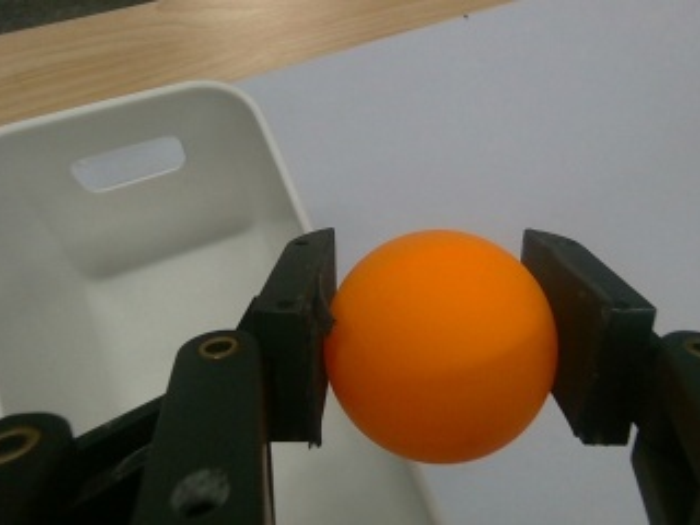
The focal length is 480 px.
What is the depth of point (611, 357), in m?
0.077
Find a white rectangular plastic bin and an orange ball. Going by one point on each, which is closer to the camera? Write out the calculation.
White rectangular plastic bin: at (121, 206), depth ≈ 19.8 cm
Orange ball: at (442, 340), depth ≈ 8.0 cm
Compare the depths: 8.0 < 19.8
Answer: orange ball
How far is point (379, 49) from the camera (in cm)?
31.6
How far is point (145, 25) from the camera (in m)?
0.319
